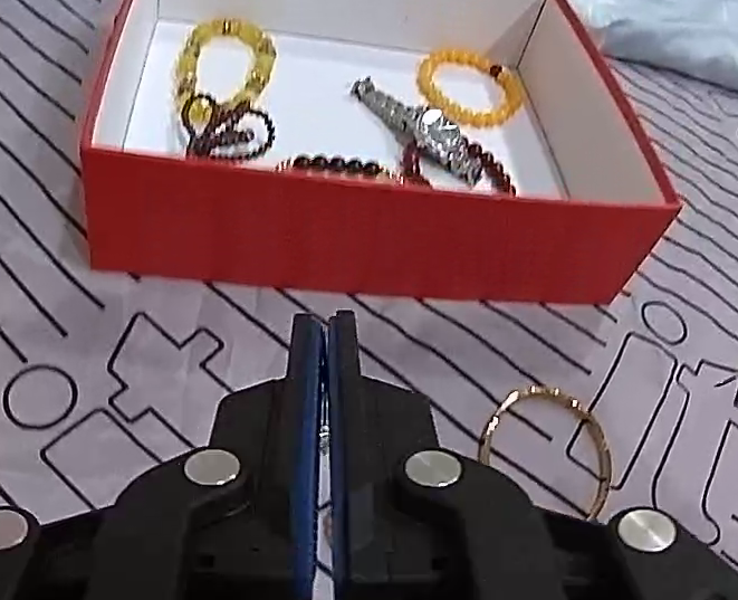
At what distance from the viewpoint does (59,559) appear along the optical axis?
7.2cm

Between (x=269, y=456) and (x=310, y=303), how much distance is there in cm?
18.1

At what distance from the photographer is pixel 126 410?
22.5 centimetres

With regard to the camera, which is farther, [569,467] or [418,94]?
[418,94]

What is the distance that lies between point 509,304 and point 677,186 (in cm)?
15.8

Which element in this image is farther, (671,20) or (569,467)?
(671,20)

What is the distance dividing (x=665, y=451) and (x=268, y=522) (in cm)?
23.5

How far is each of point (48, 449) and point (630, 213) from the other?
8.87 inches

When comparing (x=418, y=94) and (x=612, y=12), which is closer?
(x=418, y=94)

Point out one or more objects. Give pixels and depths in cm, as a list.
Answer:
- red box [380, 234]: 24.5 cm

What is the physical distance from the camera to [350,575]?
0.074m

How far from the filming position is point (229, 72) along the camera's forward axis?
337 millimetres

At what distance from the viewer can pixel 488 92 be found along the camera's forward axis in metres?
0.381

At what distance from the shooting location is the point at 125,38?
257 mm

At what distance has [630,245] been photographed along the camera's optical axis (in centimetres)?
27.0

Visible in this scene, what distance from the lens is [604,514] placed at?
0.808 ft

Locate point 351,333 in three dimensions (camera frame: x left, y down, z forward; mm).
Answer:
(3, 6, 118)

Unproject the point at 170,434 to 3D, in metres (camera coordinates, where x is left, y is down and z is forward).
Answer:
(0.066, 0.047, 0.224)
